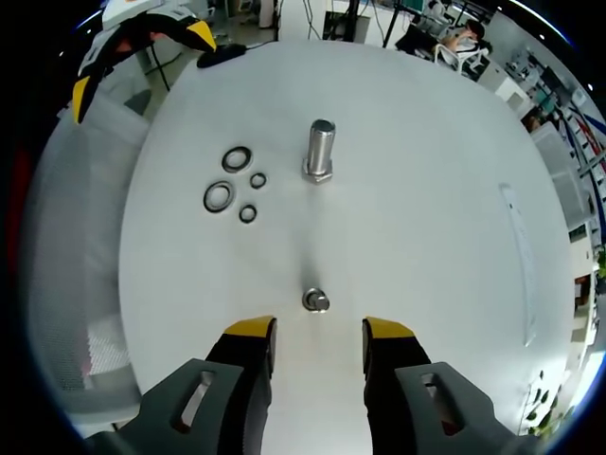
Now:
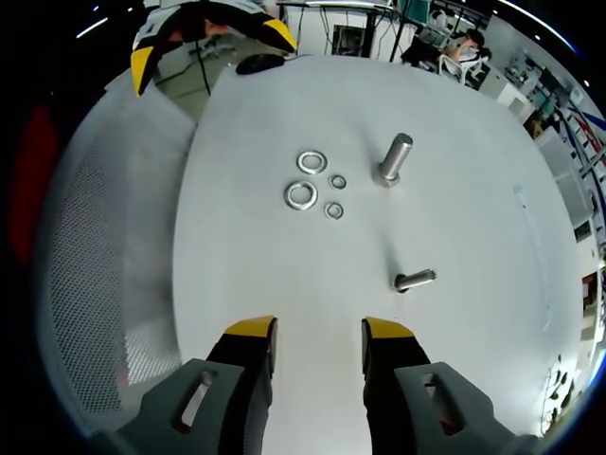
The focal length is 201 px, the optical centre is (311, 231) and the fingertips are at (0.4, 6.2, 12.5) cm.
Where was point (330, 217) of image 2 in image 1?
[243, 221]
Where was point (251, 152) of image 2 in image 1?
[185, 152]
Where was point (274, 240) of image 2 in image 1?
[190, 244]
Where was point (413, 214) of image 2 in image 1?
[346, 216]
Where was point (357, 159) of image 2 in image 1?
[287, 154]
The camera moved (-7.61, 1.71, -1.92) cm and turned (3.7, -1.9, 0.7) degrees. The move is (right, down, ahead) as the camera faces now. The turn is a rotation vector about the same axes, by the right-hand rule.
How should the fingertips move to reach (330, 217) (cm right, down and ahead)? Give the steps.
Same point in image 1: (243, 221)
Lens distortion: small
With the camera's turn undone = (243, 221) rotated by (-3.7, 1.9, -0.7) degrees = (250, 235)
Parallax in x = 250 - 330 = -80 px
Pixels from centre = 250 - 311 = -61 px
Depth = (focal length * move right - pixels from centre * move ahead) / parallax = (201 * (-7.61) - (-61) * (-1.92)) / (-80) = (-1529.61 - 117.12) / (-80) = -1646.73 / (-80) = 20.6 cm
Right of the camera = (x - centre x) * depth / focal length = (330 - 311) * 20.6 / 201 = 1.9 cm
Down from the camera = (y - centre y) * depth / focal length = (217 - 231) * 20.6 / 201 = -1.4 cm
From the fingertips = (right, down, depth) - fingertips = (1.9, -1.4, 20.6) - (0.4, 6.2, 12.5) = (1.5, -7.6, 8.1) cm
Between the fingers? no
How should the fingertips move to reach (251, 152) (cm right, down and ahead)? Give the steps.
Same point in image 1: (185, 152)
Lens distortion: too large to triangulate
Estimated depth ~ 23.2 cm
Right of the camera ~ -7.6 cm
Down from the camera ~ -10.1 cm
From the fingertips = (right, down, depth) - fingertips = (-7.6, -10.1, 23.2) - (0.4, 6.2, 12.5) = (-8.0, -16.3, 10.7) cm
Between the fingers? no
